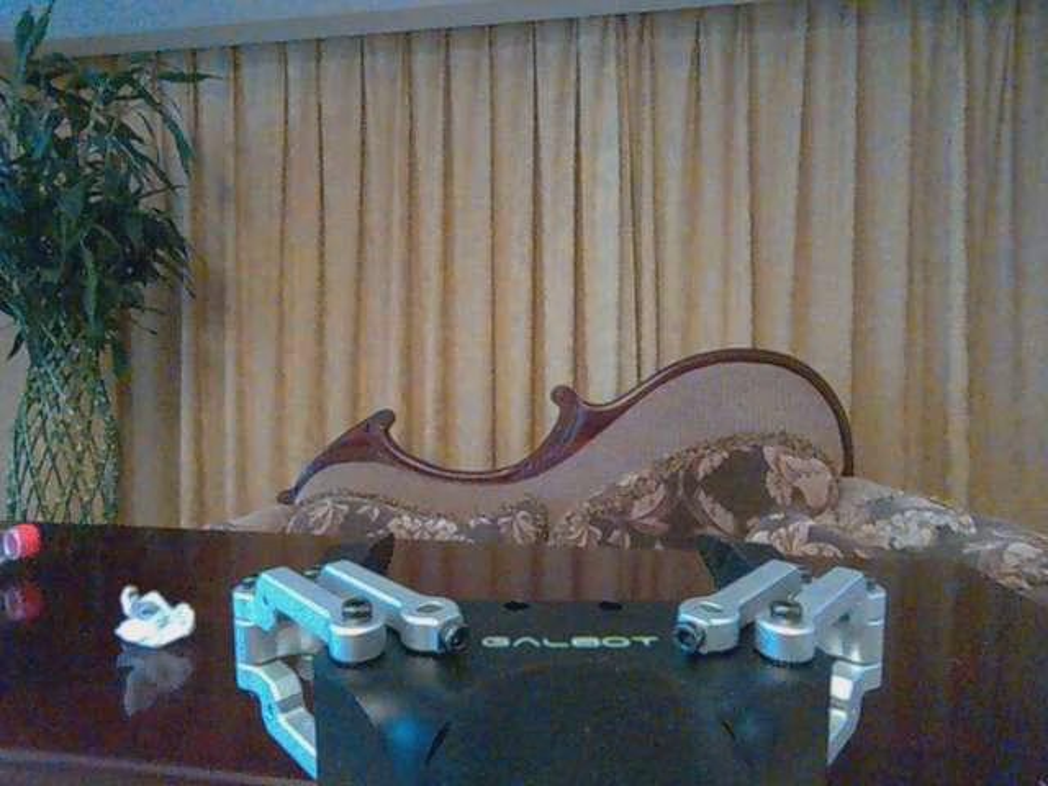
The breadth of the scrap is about 5 cm.
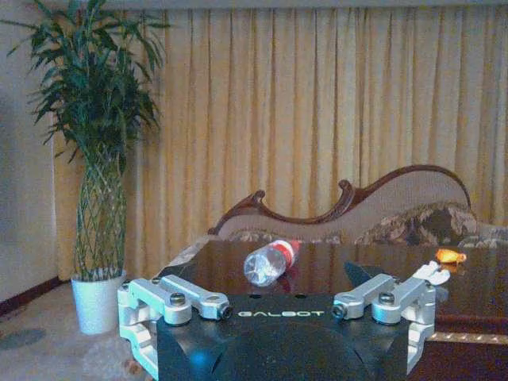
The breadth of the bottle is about 7 cm.
